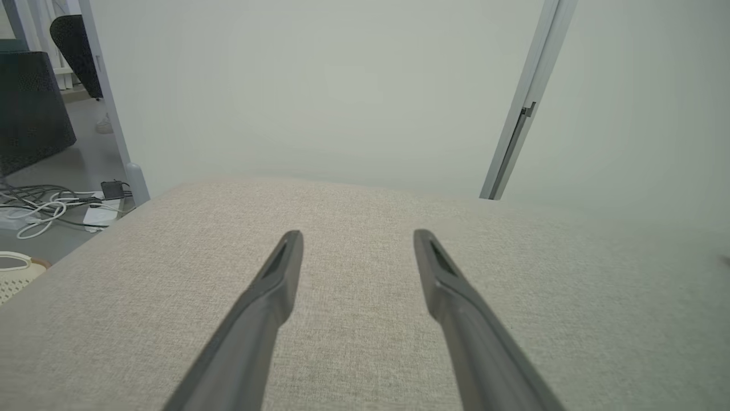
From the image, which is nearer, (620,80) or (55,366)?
(55,366)

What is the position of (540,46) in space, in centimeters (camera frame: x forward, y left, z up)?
(60.6, -39.2, 33.5)

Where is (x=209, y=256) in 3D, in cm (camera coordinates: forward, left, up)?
(27.5, 15.2, -5.8)

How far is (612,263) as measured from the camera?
1.046 ft

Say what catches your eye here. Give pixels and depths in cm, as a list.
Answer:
- table (114,319): 20.7 cm

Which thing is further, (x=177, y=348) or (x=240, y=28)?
(x=240, y=28)

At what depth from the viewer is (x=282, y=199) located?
395 millimetres

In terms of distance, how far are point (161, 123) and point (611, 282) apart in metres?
0.941

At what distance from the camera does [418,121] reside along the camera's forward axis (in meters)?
0.687

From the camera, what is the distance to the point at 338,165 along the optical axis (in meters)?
0.747

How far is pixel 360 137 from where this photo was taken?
711 mm

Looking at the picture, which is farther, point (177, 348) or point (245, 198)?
point (245, 198)

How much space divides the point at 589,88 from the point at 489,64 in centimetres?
24.5

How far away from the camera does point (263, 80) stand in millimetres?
662

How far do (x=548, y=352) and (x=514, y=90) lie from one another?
60.6cm

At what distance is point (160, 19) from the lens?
610 mm

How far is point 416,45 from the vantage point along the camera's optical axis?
0.615m

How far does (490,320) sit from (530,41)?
0.729m
